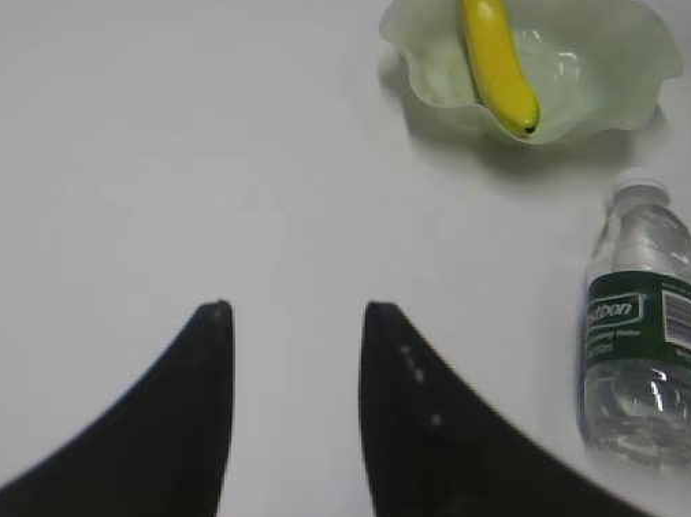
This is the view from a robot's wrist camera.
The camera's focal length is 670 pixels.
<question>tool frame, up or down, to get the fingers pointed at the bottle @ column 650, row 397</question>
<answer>To aim directly at the bottle @ column 650, row 397, the end effector must shift, in its own frame, down.</answer>
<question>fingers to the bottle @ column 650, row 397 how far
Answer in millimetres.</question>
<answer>The straight-line distance between the gripper tips and the bottle @ column 650, row 397 is 264mm.</answer>
